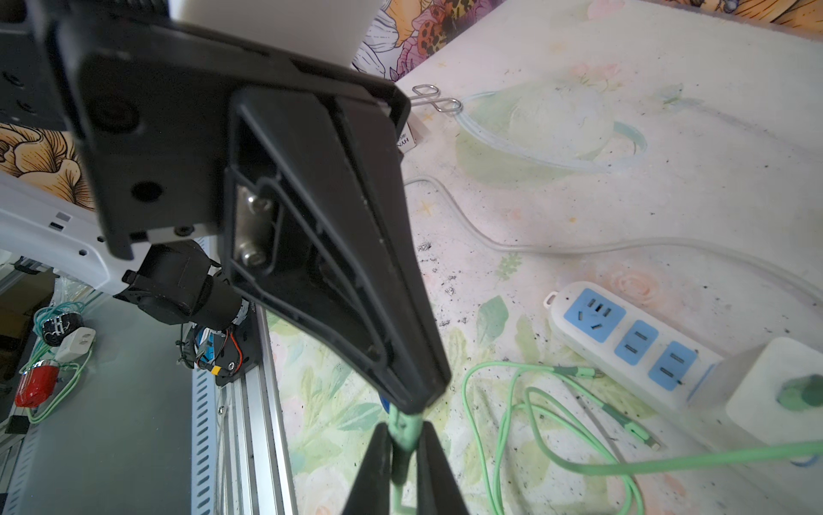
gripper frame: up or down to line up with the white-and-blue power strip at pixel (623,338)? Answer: down
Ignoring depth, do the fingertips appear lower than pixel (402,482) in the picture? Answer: no
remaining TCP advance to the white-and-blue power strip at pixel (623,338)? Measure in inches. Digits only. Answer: 4.7
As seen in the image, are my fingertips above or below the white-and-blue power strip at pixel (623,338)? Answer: below
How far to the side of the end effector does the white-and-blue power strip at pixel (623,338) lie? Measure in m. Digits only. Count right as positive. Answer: 0.173
